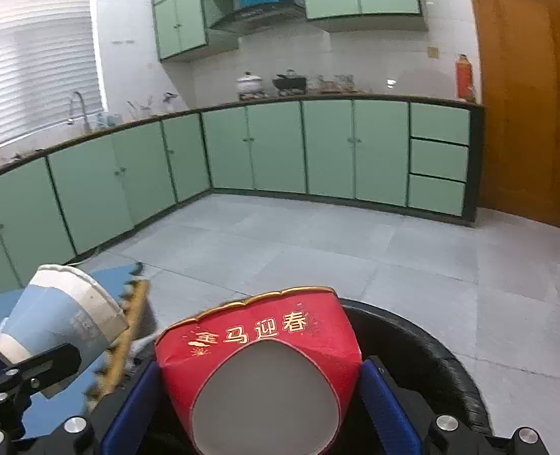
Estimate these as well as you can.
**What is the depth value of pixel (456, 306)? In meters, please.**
around 1.093 m

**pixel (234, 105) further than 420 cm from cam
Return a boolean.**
false

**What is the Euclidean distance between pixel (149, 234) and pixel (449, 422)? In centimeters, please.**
around 220.5 cm

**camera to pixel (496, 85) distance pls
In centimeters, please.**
around 173.1 cm

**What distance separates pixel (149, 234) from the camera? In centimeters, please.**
around 204.8 cm

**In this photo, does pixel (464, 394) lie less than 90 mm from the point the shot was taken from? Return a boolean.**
false

